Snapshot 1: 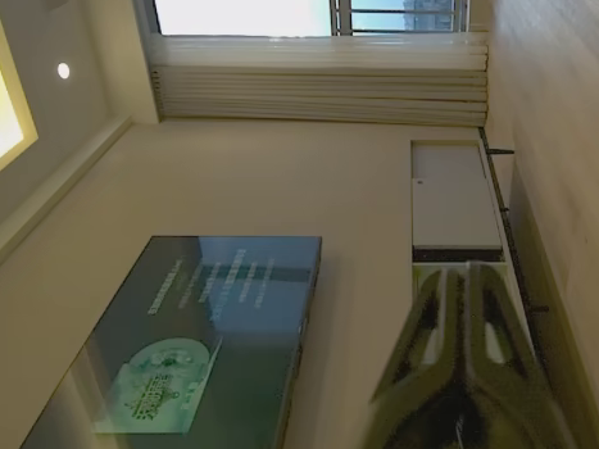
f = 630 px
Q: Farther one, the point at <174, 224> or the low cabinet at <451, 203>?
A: the point at <174, 224>
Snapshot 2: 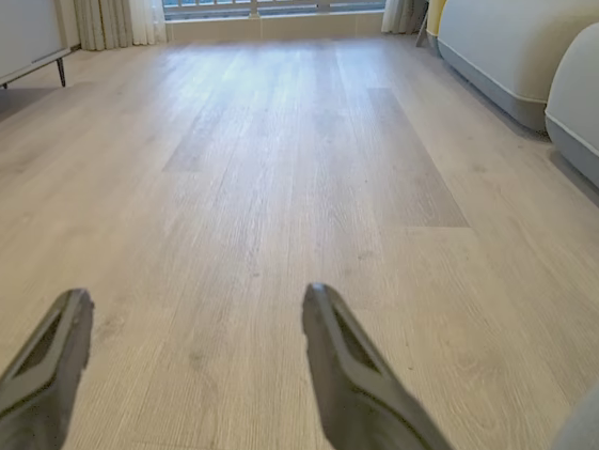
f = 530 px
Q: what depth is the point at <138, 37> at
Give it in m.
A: approximately 3.34 m
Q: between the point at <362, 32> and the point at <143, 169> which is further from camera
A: the point at <362, 32>
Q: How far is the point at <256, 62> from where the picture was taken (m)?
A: approximately 2.82 m
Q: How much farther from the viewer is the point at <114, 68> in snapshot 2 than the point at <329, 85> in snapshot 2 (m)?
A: approximately 0.50 m
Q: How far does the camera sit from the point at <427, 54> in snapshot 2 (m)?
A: approximately 2.82 m
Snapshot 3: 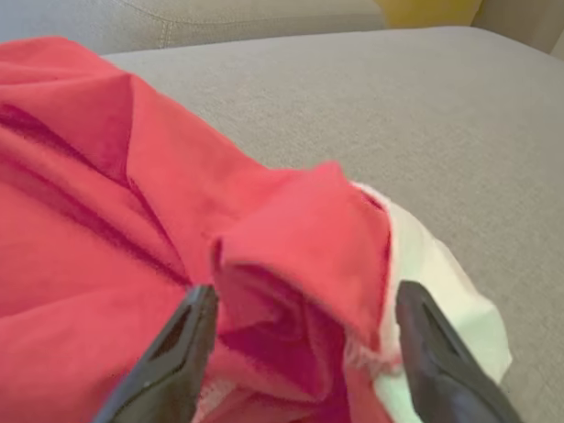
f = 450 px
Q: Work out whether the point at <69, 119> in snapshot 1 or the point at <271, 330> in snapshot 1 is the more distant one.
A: the point at <69, 119> in snapshot 1
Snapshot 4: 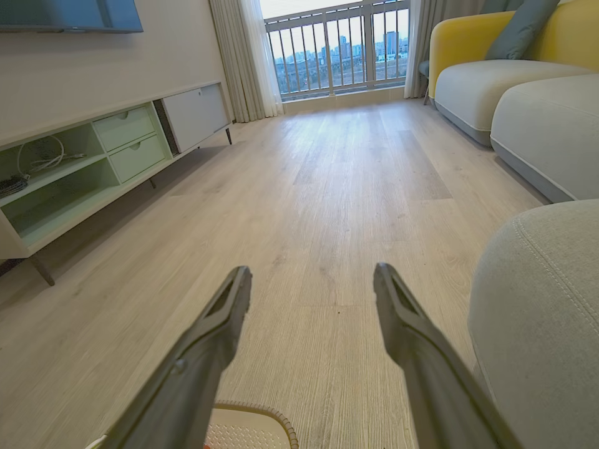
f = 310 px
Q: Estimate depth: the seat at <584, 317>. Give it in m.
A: approximately 0.28 m
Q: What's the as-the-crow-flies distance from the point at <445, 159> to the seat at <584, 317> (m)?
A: approximately 1.52 m
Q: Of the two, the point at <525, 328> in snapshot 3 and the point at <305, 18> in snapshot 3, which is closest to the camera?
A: the point at <525, 328> in snapshot 3
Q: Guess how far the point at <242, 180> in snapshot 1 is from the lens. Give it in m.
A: approximately 3.49 m
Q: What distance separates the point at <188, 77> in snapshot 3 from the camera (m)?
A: approximately 0.40 m
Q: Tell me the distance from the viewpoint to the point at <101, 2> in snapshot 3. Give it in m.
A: approximately 0.63 m
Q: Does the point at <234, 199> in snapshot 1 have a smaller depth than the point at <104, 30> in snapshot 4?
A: no
